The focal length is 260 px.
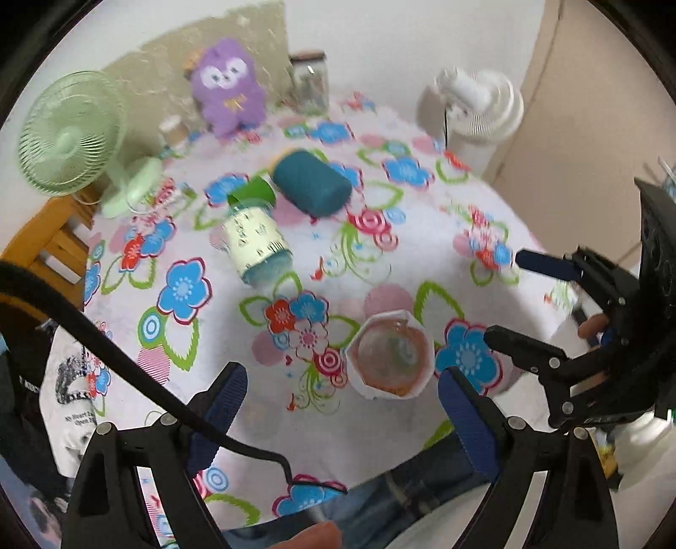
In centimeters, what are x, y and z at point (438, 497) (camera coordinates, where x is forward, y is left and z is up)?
(29.3, -15.4, -31.7)

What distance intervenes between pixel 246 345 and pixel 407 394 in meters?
0.175

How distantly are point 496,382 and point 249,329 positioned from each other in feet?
0.925

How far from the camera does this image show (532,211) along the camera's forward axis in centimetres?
100.4

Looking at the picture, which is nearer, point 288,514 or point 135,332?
point 288,514

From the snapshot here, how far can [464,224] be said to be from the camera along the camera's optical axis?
331 millimetres

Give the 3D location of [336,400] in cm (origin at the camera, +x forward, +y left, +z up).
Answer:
(24.1, 0.4, -10.3)

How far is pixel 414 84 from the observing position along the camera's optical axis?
24.20 inches

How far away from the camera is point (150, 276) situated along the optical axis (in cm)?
30.0

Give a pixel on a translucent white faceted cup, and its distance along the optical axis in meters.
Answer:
(390, 356), 0.195 meters

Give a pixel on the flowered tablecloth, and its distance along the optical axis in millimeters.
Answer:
[380,270], 299 millimeters

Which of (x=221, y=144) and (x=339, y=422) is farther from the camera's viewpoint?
(x=221, y=144)

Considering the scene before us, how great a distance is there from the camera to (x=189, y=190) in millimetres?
369

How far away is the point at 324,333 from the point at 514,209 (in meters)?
1.371

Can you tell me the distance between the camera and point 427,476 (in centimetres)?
31.4

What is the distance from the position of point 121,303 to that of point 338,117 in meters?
0.527

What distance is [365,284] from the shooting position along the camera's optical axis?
11.50 inches

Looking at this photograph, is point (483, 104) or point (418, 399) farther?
point (483, 104)

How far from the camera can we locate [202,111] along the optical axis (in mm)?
387
